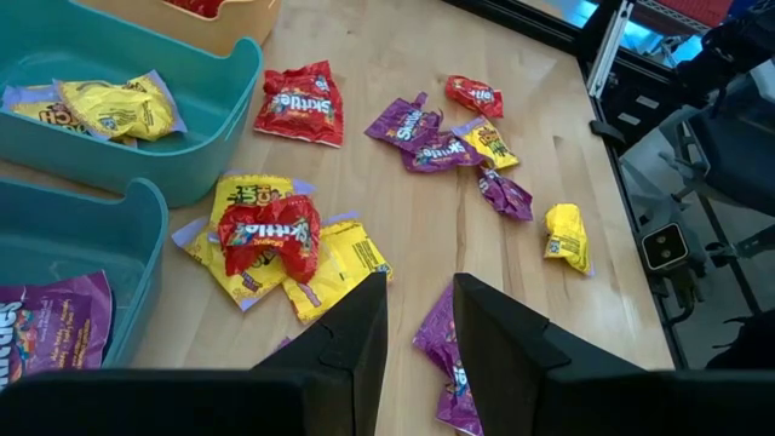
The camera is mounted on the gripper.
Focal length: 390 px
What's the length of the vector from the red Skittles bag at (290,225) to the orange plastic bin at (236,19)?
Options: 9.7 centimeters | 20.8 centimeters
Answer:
20.8 centimeters
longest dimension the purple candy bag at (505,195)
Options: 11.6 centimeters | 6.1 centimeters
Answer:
6.1 centimeters
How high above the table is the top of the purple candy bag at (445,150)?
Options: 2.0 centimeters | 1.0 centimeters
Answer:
2.0 centimeters
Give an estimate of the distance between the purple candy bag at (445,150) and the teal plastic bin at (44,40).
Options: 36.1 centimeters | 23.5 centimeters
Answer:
36.1 centimeters
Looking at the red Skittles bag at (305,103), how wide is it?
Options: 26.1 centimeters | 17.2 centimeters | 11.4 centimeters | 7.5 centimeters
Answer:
7.5 centimeters
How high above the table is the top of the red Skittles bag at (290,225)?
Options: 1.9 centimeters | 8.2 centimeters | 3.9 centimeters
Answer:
3.9 centimeters
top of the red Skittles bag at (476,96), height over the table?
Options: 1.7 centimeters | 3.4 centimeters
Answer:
1.7 centimeters
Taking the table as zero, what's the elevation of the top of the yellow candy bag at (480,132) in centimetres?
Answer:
1.9 centimeters
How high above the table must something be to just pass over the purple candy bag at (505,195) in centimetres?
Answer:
1.5 centimeters
